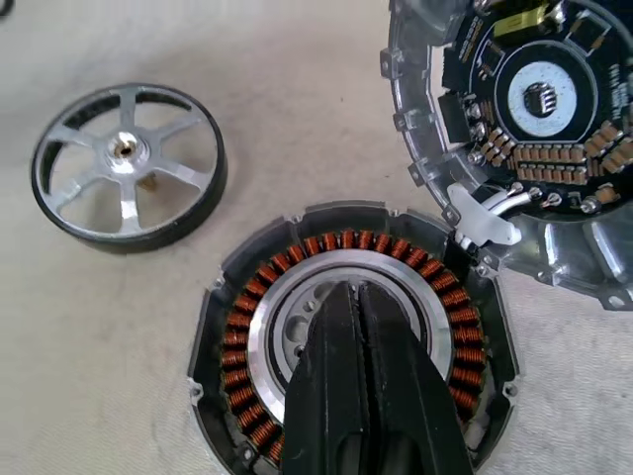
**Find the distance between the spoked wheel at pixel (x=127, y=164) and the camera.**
147 millimeters

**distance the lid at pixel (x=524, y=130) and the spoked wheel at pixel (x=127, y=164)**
133 millimeters

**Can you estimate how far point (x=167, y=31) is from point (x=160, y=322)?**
224 millimeters

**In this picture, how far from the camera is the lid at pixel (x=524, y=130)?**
79 millimeters

